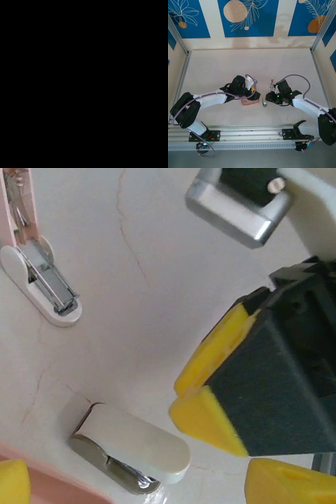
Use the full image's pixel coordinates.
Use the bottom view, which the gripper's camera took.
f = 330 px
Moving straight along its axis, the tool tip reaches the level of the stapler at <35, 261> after 15.4 centimetres.
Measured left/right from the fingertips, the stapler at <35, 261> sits 6.7 centimetres left.
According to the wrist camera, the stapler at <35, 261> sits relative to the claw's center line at 3.1 centimetres up.
